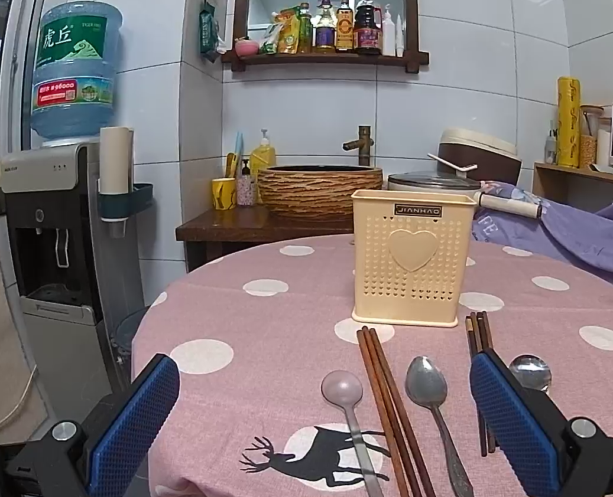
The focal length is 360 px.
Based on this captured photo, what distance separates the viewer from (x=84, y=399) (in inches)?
35.45

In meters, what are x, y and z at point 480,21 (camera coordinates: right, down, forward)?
(0.701, -0.938, 1.147)

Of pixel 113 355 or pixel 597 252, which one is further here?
pixel 113 355

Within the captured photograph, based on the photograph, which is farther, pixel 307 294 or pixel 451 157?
pixel 451 157

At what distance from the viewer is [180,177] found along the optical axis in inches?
39.73

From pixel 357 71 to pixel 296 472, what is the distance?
134.8 cm

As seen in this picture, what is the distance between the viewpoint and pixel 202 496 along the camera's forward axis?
0.204 meters

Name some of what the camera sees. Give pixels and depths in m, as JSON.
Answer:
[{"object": "steel spoon", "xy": [426, 382], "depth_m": 0.291}, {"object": "holder", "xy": [412, 261], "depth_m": 0.405}]

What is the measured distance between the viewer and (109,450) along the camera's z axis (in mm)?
64

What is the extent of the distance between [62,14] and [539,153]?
1.775m

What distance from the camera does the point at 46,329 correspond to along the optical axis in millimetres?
843

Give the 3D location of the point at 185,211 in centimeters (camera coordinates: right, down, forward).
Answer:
(-36.6, -11.3, 105.6)

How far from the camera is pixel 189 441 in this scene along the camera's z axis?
0.793 feet

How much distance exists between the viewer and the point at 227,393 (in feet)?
0.994

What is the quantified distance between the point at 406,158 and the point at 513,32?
764 mm

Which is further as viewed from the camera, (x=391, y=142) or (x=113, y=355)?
(x=391, y=142)

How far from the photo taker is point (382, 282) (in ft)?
1.391

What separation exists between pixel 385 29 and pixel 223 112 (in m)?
0.694
